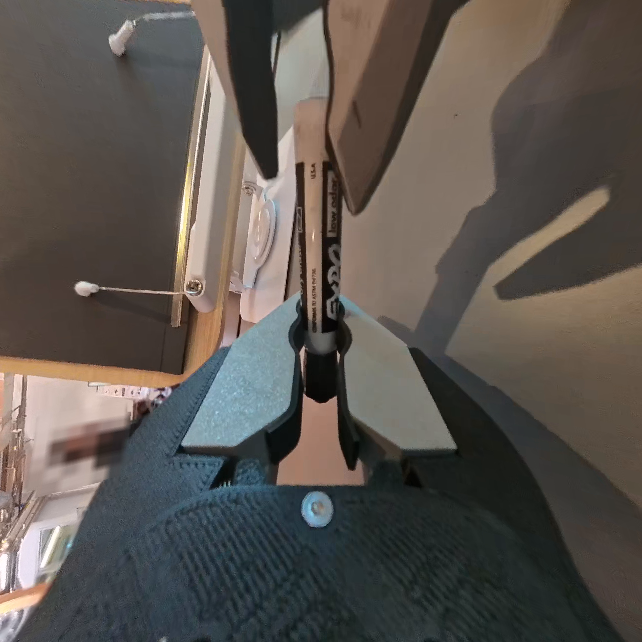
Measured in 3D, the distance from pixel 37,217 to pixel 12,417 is 241.6 in.
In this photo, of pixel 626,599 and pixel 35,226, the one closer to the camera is pixel 626,599.
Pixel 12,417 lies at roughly 161.5 in from the camera.
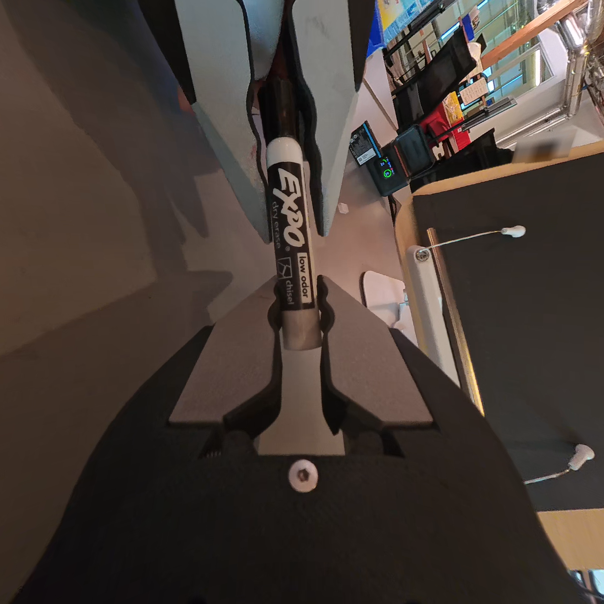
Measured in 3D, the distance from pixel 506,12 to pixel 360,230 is 291.7 in.
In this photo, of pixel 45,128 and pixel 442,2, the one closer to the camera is pixel 45,128.
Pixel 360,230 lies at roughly 14.5 in from the camera.
